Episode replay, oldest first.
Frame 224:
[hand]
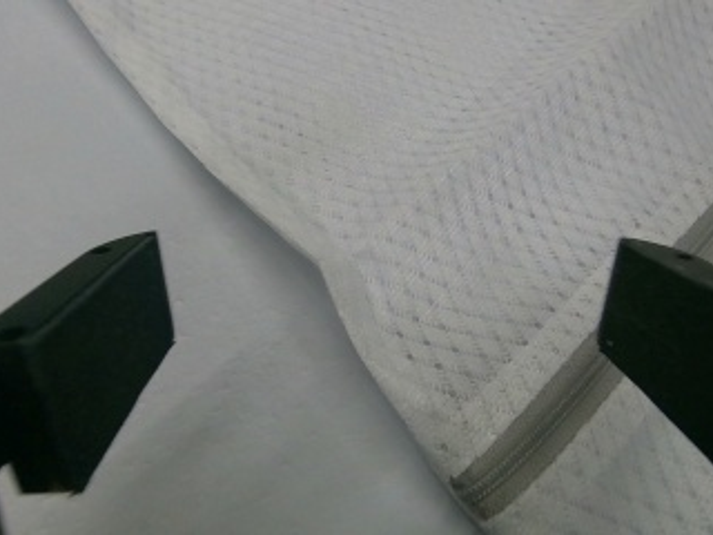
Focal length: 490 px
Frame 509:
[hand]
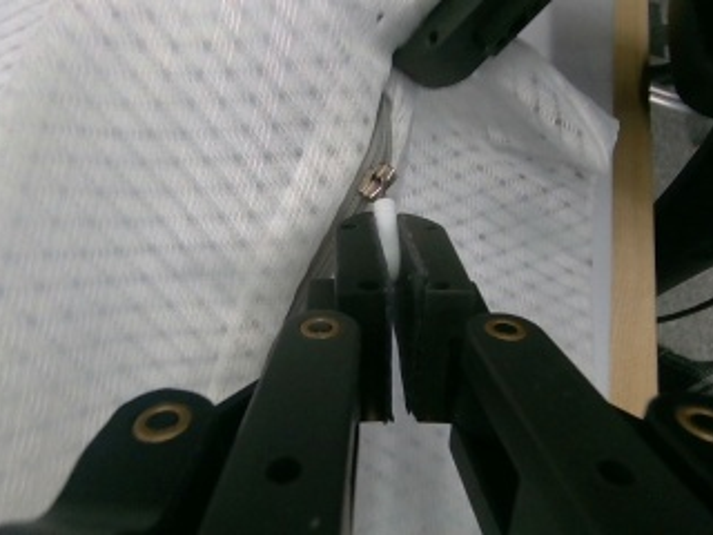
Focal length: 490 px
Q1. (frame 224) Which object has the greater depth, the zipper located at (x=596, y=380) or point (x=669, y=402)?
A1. The zipper located at (x=596, y=380)

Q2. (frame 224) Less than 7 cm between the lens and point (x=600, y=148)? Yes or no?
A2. No

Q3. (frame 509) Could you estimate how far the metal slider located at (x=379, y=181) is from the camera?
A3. ~15.0 cm

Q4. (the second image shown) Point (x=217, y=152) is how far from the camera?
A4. ~14.7 cm

